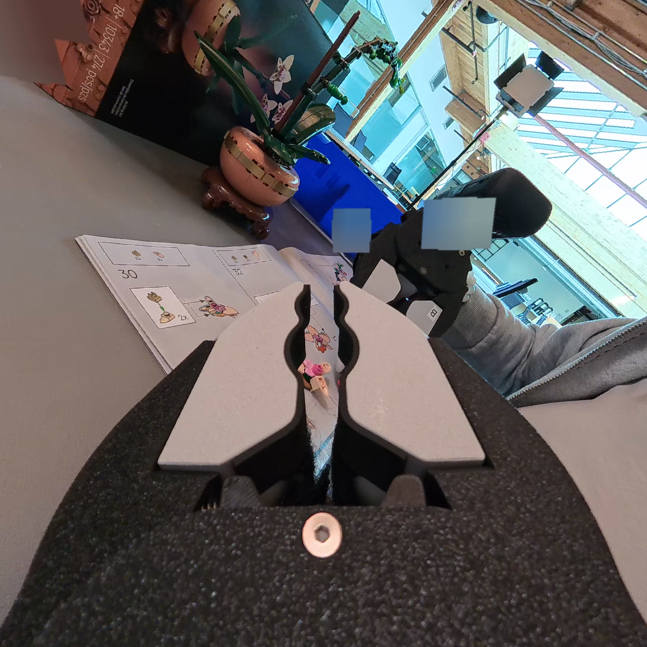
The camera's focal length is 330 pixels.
> Between the point at (295, 63) and the point at (10, 126), which is at greater depth?
the point at (295, 63)
> Find the distance between the point at (91, 563) and the camera.
52 mm
> How far away does the point at (126, 1) sit from the point where this was shot?
224 mm
> The point at (365, 26) is how far from the camera?
4557 mm
> Kindly provide the distance between the point at (126, 1) and the point at (91, 563).
338 mm
> How far is it from the point at (365, 26) over to the point at (199, 340)?
6203 mm
